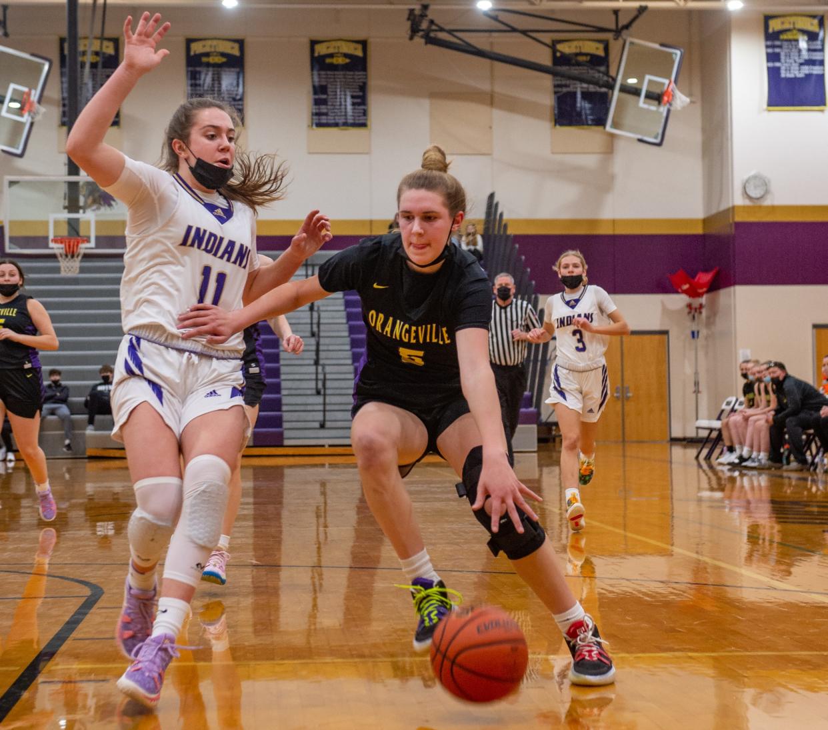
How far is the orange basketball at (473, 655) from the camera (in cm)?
276.0
